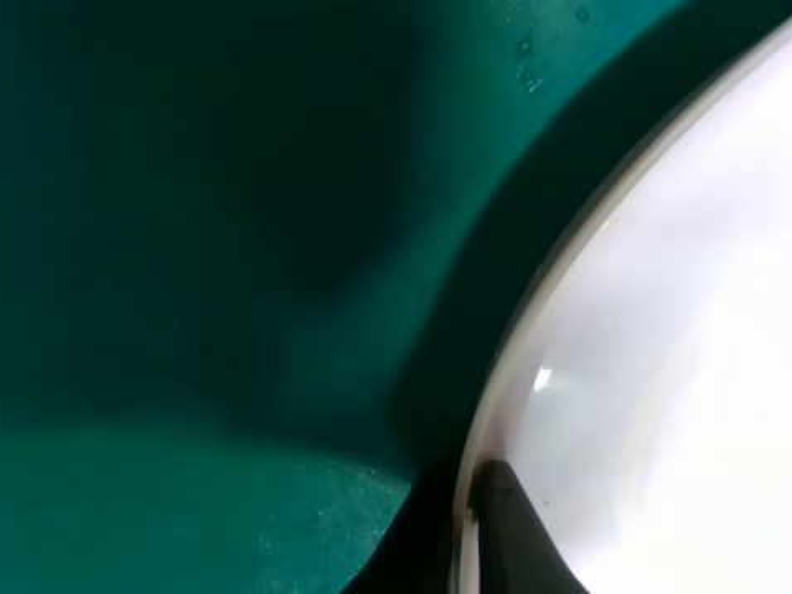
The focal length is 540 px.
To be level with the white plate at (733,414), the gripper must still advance 0.010 metres.
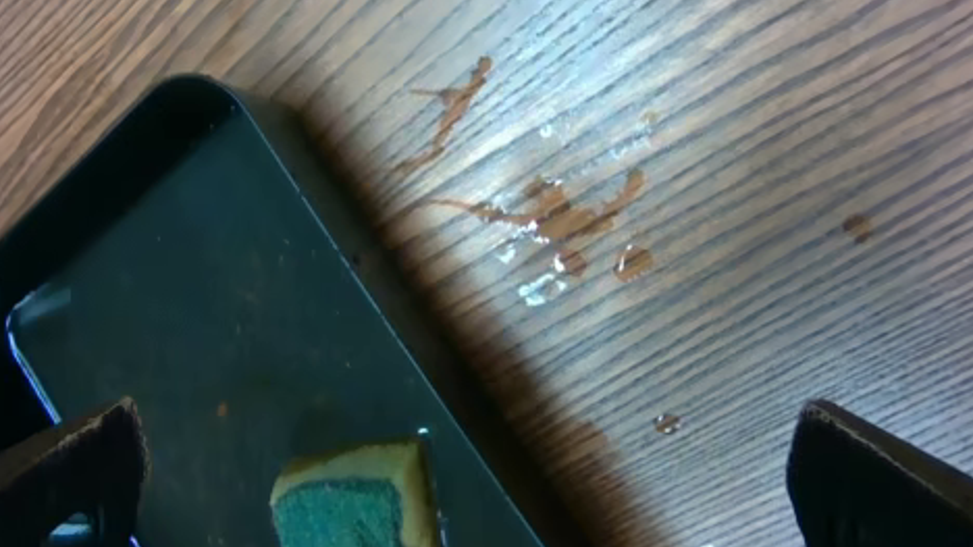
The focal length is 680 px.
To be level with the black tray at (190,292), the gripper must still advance 0.149 metres.
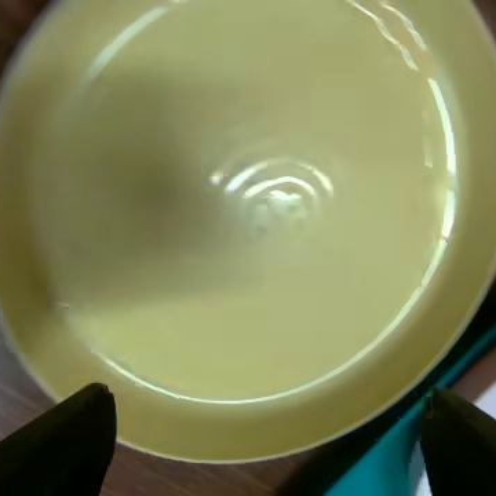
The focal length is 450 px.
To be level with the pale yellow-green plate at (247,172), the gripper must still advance 0.086 metres.
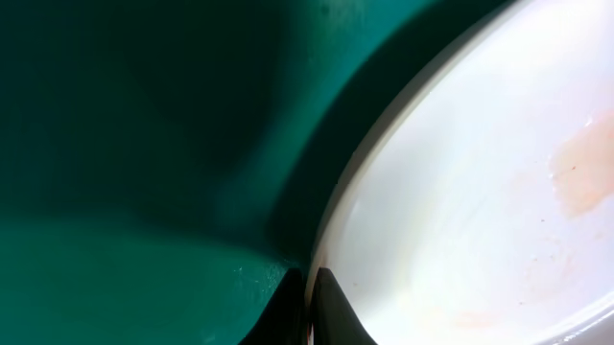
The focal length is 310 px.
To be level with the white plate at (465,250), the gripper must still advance 0.015 metres.
